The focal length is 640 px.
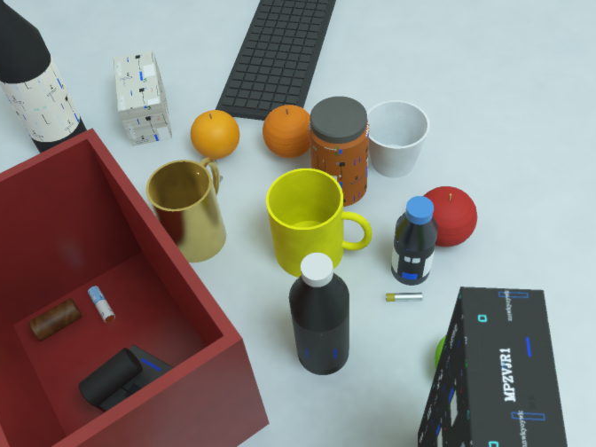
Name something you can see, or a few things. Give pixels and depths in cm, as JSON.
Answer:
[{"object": "jar", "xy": [341, 144], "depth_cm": 76.6}, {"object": "cylinder", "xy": [110, 377], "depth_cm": 67.9}, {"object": "battery", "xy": [403, 296], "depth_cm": 77.3}]

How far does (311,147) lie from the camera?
798mm

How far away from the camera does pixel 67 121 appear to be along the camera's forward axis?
2.992 feet

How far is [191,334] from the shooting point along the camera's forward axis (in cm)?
77.0

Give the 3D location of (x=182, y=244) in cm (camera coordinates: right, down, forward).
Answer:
(-14.4, 2.6, 79.8)

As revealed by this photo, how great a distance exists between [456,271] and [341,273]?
145mm

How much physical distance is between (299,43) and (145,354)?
22.46 inches

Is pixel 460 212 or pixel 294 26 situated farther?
pixel 294 26

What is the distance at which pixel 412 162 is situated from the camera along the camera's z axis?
872 mm

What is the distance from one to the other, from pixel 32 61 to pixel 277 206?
1.187 ft

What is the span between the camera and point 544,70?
998 millimetres

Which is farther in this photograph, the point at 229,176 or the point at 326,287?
the point at 229,176

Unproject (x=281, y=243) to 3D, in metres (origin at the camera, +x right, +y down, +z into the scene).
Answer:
(-0.020, 0.024, 0.762)

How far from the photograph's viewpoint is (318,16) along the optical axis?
1.083 metres

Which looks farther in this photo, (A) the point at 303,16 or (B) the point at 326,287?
(A) the point at 303,16

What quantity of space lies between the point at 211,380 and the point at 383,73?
638 mm

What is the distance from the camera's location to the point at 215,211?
2.583 ft

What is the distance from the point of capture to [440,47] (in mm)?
1044
